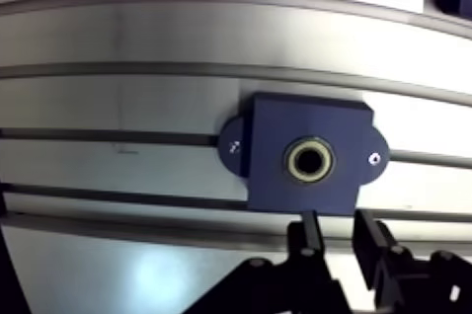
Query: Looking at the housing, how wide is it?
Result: Around 3.1 inches across.
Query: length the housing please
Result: I'd guess 4.7 inches.
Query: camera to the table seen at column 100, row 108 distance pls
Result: 9.7 inches.
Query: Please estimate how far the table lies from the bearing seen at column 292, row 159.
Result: Approximately 5.5 inches.
